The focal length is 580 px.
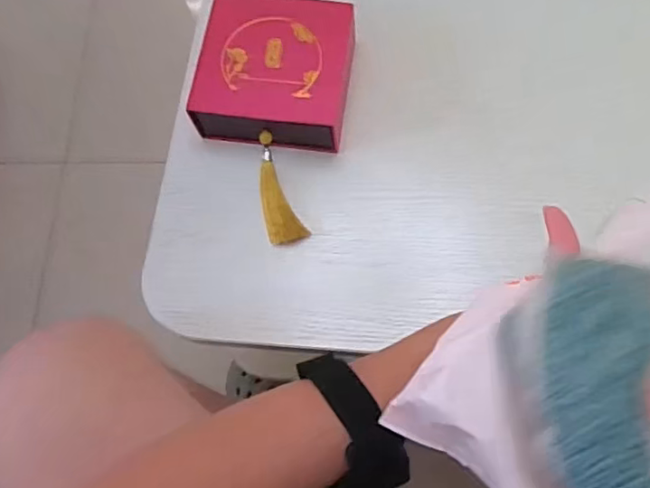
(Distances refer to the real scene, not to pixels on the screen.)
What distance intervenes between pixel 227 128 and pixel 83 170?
0.582 metres

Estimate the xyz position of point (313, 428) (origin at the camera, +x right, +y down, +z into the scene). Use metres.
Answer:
(-0.005, 0.094, 0.300)

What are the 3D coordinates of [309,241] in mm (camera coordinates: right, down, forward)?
(-10, -2, 466)

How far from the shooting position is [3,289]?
2.964ft

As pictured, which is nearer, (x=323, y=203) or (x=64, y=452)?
(x=64, y=452)

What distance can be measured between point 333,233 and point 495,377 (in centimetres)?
25.7

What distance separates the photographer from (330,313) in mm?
445

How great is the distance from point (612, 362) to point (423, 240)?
27.5 centimetres

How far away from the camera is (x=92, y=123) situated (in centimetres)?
112.2

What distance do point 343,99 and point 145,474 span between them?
0.312m

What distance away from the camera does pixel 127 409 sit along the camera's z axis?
34.5 centimetres

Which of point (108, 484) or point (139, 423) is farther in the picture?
point (139, 423)

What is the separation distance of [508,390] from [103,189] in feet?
3.007

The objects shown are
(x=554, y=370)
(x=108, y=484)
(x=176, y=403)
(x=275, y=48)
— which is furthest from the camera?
(x=275, y=48)

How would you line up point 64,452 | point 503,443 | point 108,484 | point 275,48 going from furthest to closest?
1. point 275,48
2. point 64,452
3. point 108,484
4. point 503,443

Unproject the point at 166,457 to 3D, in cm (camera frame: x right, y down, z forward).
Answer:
(-7.4, 10.3, 29.3)

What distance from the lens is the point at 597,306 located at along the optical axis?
190 millimetres

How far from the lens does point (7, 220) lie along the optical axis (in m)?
0.922

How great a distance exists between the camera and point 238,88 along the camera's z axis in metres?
0.462

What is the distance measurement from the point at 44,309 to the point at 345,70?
654mm

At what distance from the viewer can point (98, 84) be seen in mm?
1204

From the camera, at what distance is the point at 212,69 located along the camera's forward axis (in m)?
0.468

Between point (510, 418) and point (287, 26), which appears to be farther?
point (287, 26)
